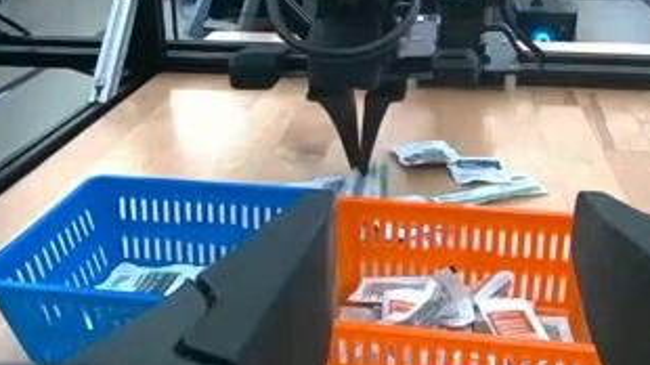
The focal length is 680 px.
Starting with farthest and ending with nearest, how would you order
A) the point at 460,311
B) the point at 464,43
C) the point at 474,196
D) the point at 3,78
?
1. the point at 3,78
2. the point at 464,43
3. the point at 474,196
4. the point at 460,311

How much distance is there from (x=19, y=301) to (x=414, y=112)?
431 millimetres

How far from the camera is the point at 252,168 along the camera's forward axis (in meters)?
0.58

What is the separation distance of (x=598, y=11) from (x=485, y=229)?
2.74 meters

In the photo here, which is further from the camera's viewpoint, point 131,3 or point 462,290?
point 131,3

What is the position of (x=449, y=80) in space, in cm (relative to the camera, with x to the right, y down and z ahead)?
(13.5, -11.0, 72.1)

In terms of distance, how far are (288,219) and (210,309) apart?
2.7 cm

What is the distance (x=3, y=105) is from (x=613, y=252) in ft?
2.37

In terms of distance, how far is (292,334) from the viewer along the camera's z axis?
8.1cm

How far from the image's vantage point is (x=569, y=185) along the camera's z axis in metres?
0.53

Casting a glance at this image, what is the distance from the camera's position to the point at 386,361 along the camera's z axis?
1.028 ft

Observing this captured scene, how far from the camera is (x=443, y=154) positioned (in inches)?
22.66

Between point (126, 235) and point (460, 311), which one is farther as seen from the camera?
point (126, 235)

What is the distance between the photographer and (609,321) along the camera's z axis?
9.0cm

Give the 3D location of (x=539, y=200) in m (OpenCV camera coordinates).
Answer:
(0.164, 0.013, 0.509)

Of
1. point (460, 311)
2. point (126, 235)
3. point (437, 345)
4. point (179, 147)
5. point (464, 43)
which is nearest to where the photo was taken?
point (437, 345)

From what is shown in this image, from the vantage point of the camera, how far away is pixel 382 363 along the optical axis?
31.4cm

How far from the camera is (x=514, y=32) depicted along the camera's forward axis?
0.74 m

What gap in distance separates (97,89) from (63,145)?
9.6 centimetres

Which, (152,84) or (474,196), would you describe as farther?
(152,84)

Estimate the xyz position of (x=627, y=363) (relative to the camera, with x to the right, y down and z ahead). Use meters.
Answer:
(0.039, 0.023, 0.087)

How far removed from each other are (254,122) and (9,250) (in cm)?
33.3

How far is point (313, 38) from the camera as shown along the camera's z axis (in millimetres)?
440
